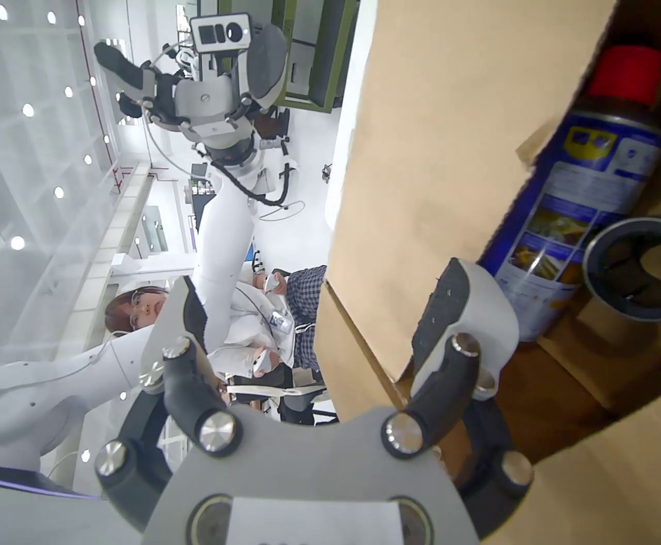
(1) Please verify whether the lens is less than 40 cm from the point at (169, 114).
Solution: Yes
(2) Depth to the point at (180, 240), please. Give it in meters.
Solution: About 5.541 m
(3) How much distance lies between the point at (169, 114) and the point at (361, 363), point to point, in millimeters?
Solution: About 282 mm
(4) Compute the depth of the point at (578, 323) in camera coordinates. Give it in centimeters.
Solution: About 17.6 cm
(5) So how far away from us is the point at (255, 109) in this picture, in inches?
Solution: About 9.1 in
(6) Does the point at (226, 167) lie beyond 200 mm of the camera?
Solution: Yes
